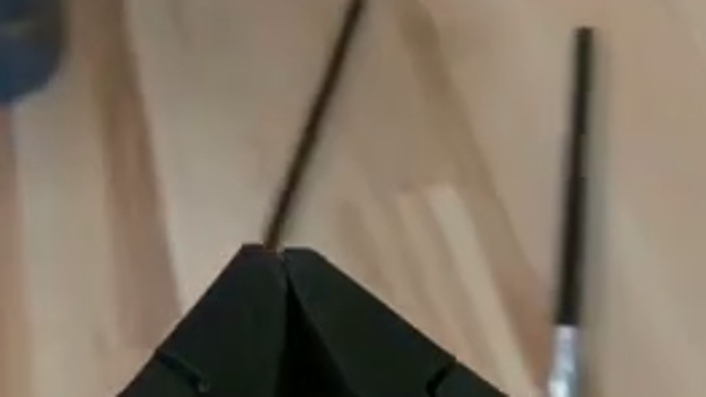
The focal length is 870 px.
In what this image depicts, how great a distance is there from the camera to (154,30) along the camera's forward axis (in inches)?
11.35

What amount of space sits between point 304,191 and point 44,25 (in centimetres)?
9.6

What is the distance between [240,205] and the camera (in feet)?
0.85

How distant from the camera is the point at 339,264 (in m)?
0.25

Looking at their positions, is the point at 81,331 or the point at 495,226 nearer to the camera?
the point at 81,331

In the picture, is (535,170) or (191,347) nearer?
(191,347)

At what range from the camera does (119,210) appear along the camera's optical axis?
0.26 metres

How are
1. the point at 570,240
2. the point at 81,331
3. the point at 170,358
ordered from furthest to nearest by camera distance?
the point at 570,240, the point at 81,331, the point at 170,358

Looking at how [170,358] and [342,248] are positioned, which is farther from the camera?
[342,248]

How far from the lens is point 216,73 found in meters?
0.28

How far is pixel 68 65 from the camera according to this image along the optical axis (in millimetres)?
280

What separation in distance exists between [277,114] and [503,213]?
2.94 inches

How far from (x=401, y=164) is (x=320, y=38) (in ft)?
0.18

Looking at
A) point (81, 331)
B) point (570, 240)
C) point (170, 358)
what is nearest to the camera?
point (170, 358)

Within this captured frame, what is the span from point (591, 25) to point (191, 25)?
5.22 inches

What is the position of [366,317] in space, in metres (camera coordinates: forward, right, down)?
(0.086, 0.001, 0.011)

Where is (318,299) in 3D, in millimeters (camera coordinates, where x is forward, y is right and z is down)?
(90, -4, 10)

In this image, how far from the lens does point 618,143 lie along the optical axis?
0.28 m

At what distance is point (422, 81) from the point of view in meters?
0.29

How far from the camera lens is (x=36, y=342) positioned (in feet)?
0.77

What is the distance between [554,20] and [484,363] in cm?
12.2

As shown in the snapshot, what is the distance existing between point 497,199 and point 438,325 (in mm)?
44

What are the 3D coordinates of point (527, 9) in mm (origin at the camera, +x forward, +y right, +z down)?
(302, 57, -64)
